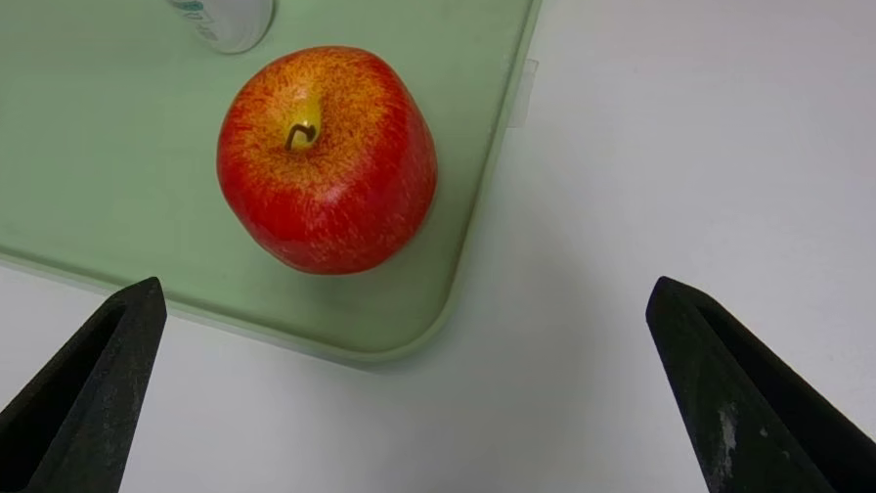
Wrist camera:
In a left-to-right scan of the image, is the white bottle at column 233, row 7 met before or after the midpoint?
before
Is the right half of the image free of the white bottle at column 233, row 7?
yes
